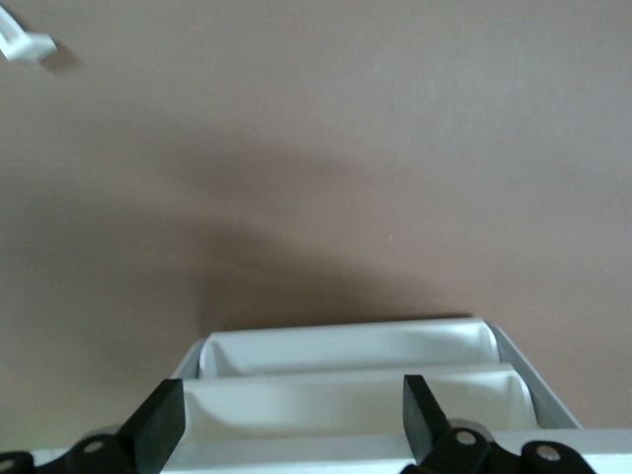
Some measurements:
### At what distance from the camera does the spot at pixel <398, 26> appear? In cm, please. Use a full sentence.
The spot at pixel <398, 26> has a depth from the camera of 28.0 cm.

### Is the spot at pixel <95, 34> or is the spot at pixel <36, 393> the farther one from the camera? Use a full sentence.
Comparing the spot at pixel <95, 34> with the spot at pixel <36, 393>, the object at greater depth is the spot at pixel <36, 393>.

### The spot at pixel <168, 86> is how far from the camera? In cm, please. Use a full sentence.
The camera sees the spot at pixel <168, 86> at a depth of 29.8 cm.

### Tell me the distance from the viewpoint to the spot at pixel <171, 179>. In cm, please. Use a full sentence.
In this image, the depth of the spot at pixel <171, 179> is roughly 32.1 cm.

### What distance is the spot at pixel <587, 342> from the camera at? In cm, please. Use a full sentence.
The distance between the lens and the spot at pixel <587, 342> is 35.4 cm.

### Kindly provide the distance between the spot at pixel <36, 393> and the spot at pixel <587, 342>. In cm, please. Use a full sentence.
The distance separating the spot at pixel <36, 393> and the spot at pixel <587, 342> is roughly 55.0 cm.

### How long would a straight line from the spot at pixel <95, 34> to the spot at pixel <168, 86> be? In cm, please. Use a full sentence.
The vector from the spot at pixel <95, 34> to the spot at pixel <168, 86> has a length of 6.4 cm.

